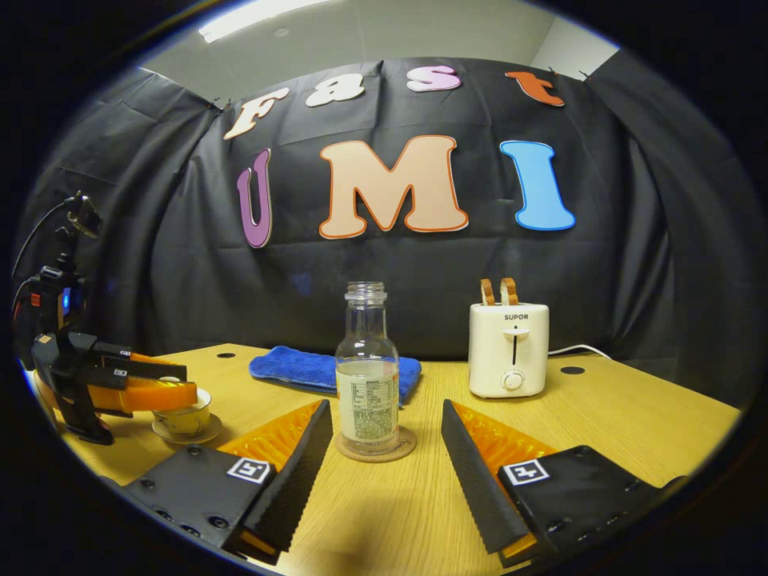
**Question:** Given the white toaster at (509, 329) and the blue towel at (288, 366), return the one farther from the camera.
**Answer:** blue towel

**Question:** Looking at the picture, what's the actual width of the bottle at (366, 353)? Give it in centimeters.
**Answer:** 5.6

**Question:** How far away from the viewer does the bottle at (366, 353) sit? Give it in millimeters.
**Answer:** 219

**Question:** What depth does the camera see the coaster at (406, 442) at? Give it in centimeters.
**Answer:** 24.2

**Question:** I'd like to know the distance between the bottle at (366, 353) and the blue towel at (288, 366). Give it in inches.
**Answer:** 11.5

